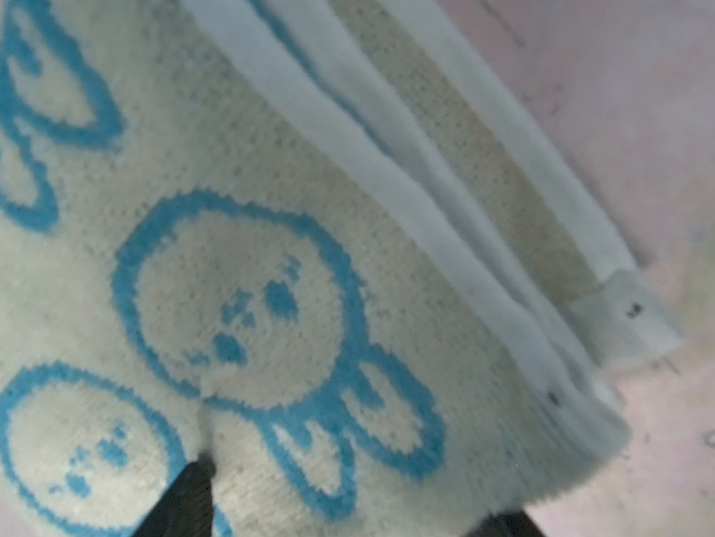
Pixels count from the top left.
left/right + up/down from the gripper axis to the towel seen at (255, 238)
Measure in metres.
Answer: 0.015 m left, then 0.045 m up
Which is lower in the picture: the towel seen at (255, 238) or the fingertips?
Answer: the fingertips
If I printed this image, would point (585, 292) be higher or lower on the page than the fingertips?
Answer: higher
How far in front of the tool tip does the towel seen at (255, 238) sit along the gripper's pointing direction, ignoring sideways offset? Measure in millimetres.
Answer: 20 mm
